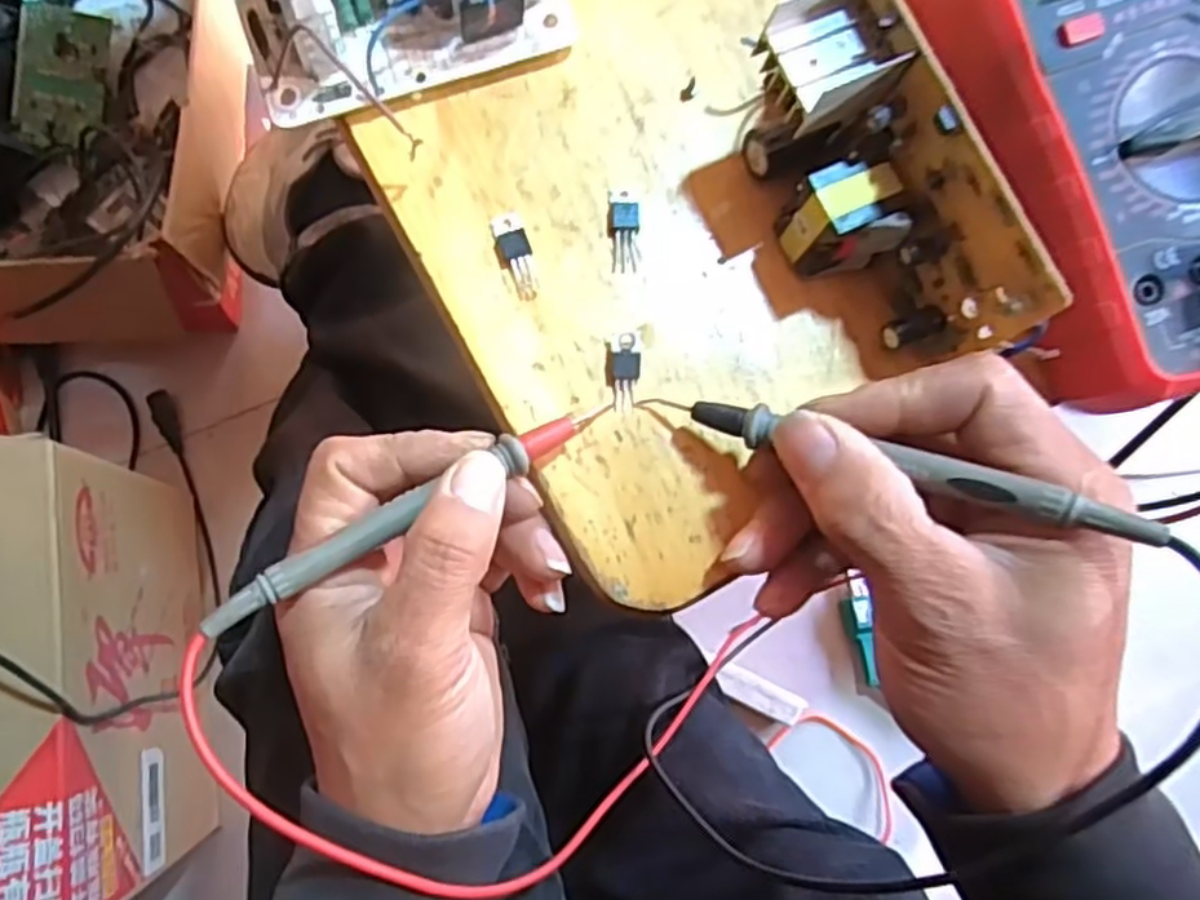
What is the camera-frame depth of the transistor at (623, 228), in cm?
29.4
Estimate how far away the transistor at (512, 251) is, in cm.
29.2
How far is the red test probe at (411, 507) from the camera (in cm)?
26.7
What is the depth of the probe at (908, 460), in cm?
24.7
